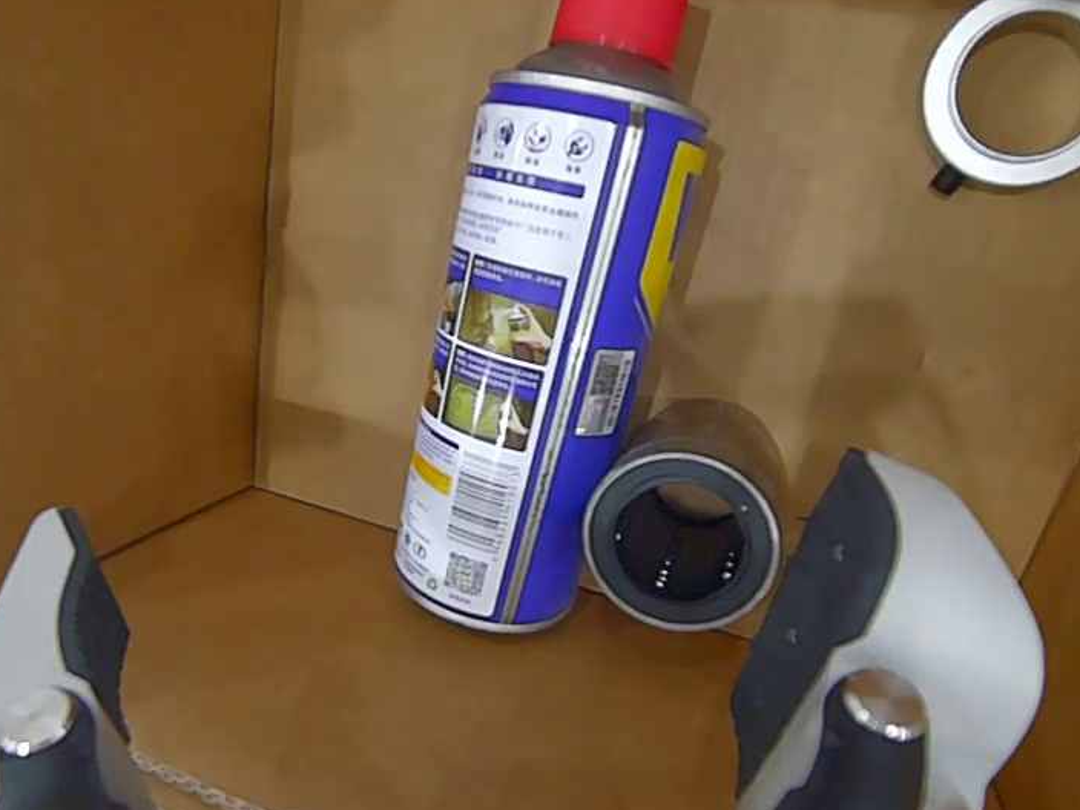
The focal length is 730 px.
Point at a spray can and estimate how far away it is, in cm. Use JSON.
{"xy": [554, 332], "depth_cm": 19.4}
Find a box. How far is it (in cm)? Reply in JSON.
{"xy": [49, 149], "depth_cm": 19.3}
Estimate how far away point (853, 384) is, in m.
0.224
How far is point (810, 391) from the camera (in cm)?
23.0
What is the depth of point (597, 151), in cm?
17.7
